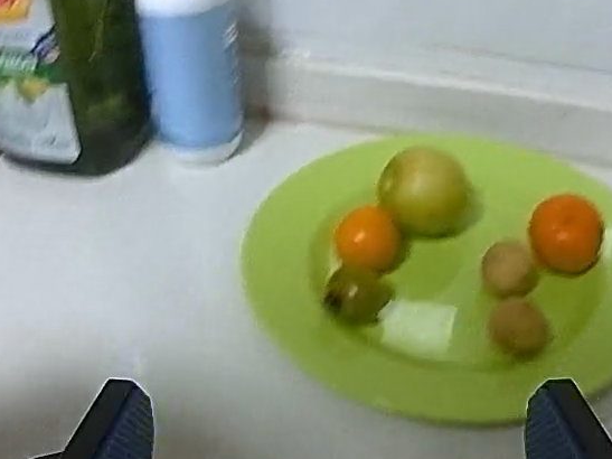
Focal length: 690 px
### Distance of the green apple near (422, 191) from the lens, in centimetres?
36.2

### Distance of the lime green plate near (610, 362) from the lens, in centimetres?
29.3

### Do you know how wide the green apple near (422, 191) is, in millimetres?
55

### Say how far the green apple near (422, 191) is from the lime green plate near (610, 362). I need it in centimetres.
13.2

